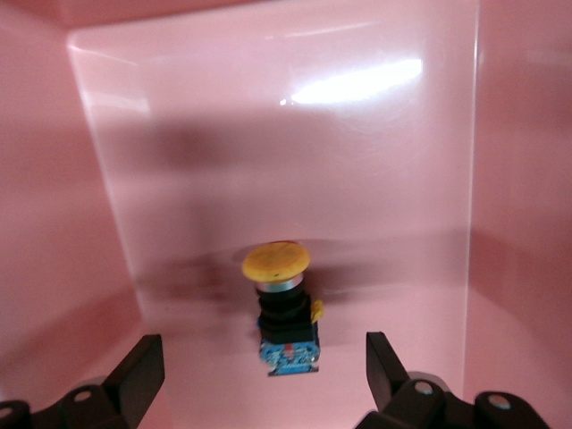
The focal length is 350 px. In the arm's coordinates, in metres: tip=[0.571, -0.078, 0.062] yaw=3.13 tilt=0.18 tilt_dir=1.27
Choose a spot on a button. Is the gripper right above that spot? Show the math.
Button: at (281, 303)
Where the gripper would land: (271, 305)
Gap right in the image ≈ 0.006 m
Gap up in the image ≈ 0.001 m
Image right, in the arm's axes = (cos(yaw), sin(yaw)) = (cos(3.13), sin(3.13)) = (-1.000, 0.012)
Image up, in the arm's axes = (-sin(yaw), cos(yaw)) = (-0.012, -1.000)
Move = gap right × image right + gap up × image up = 0.006 × (-1.000, 0.012) + 0.001 × (-0.012, -1.000) = (-0.006, -0.001) m
New position = tip + move = (0.571, -0.078) + (-0.006, -0.001) = (0.565, -0.079) m
Length of the move = √((-0.006)² + (-0.001)²) = 0.006 m
Lined up (within 0.02 m)? 0.006 < 0.02, so yes
